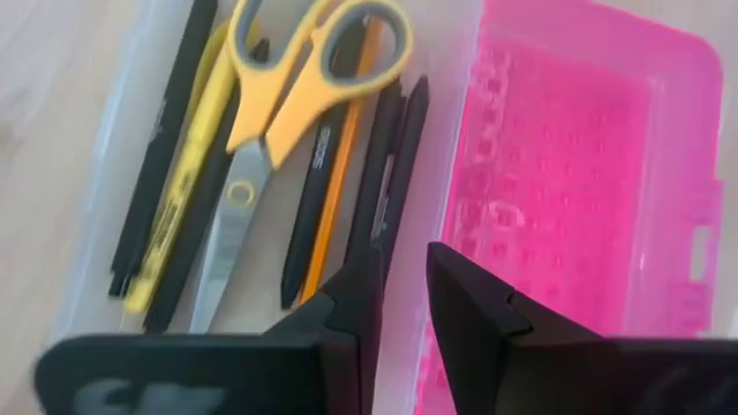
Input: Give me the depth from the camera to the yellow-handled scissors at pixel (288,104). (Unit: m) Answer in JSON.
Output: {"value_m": 0.158}
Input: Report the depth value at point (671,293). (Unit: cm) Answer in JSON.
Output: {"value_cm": 19.1}
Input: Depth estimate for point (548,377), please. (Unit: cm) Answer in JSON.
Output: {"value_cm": 4.9}
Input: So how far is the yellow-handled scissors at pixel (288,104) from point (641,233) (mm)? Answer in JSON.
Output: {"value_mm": 201}
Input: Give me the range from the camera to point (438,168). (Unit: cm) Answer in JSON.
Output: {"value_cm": 17.6}
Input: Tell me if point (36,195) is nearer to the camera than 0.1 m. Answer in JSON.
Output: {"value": false}
